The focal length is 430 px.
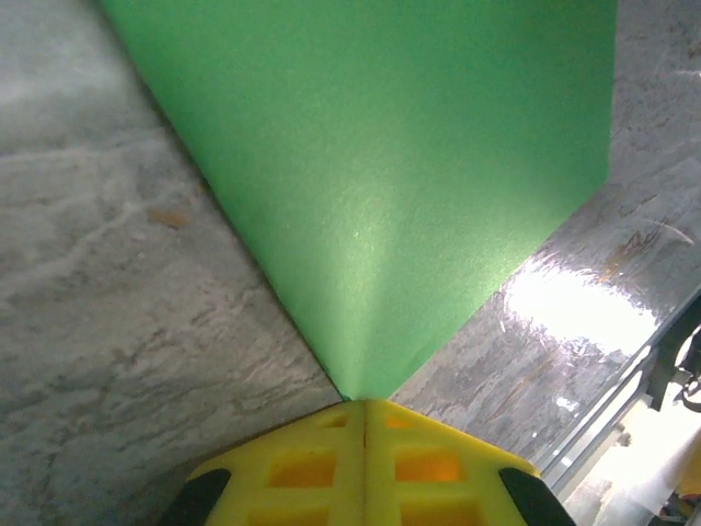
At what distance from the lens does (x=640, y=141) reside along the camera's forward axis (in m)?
0.13

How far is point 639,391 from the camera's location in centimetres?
26.1

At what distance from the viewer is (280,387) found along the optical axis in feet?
0.25

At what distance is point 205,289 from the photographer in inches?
2.39

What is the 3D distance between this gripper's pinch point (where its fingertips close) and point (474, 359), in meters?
0.04

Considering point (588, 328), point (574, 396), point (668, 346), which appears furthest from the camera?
point (668, 346)

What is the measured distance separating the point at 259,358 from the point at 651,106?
0.434ft

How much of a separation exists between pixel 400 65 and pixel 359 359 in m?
0.05

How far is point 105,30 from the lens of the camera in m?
0.04

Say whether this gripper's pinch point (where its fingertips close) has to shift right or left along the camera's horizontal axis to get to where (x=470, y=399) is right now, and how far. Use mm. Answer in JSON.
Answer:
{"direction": "right", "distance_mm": 32}

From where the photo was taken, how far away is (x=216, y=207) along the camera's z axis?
0.188ft

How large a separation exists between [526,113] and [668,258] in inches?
5.97

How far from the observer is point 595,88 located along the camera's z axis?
10.3cm

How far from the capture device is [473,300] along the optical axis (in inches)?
4.09

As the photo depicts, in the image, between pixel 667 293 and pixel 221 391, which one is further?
pixel 667 293

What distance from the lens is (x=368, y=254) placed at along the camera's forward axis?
0.08 metres

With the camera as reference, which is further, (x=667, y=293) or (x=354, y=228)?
(x=667, y=293)

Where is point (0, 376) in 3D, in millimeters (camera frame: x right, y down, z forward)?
(-41, 13, 49)

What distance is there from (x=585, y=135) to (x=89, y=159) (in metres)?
0.11

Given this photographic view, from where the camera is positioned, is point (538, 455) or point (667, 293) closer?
point (538, 455)

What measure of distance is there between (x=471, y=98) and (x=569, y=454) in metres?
0.21

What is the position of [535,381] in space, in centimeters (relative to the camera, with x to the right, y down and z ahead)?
(6.3, 4.1, 15.0)

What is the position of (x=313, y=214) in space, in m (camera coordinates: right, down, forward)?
(-0.007, -0.008, 0.067)

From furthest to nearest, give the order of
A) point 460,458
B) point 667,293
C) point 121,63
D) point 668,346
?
point 668,346 > point 667,293 > point 460,458 > point 121,63

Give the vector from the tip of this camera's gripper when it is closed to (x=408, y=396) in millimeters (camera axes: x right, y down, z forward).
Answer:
(11, -3, 10)

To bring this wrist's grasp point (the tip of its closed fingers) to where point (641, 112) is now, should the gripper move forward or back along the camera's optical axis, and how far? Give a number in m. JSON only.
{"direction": "forward", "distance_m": 0.030}

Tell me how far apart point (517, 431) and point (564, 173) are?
9.7 centimetres
